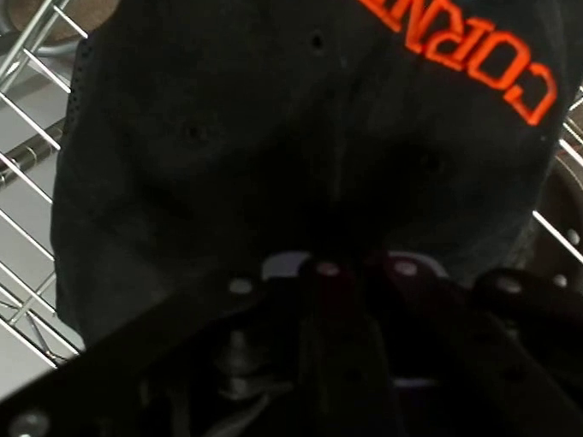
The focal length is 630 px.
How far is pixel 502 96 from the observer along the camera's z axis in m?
0.172

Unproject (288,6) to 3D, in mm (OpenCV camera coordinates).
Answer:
(-1, -55, 162)

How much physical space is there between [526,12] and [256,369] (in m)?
0.117

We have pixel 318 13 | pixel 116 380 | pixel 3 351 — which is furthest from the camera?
pixel 3 351

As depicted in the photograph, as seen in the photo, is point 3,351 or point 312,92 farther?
point 3,351

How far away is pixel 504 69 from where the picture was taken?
6.72 inches

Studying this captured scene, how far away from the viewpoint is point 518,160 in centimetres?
17.5

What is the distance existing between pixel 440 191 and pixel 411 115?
2.2cm

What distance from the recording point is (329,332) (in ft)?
0.333

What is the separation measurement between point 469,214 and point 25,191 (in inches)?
36.05

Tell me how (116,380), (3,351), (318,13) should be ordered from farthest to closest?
(3,351) > (318,13) > (116,380)

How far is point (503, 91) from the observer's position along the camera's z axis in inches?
6.77

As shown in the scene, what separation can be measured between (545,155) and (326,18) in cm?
7.1

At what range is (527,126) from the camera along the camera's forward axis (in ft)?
0.573

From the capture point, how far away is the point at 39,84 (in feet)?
4.007

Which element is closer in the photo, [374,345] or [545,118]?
[374,345]

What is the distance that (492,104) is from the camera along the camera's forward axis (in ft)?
0.565

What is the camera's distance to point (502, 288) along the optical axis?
0.413ft

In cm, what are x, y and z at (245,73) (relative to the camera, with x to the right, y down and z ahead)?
(-1.2, -3.9, 16.5)

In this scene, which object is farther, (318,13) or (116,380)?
(318,13)

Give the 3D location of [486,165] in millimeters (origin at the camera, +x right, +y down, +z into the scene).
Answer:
(51, -14, 174)

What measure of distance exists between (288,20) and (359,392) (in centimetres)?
10.7

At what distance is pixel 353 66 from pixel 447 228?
5.0 cm
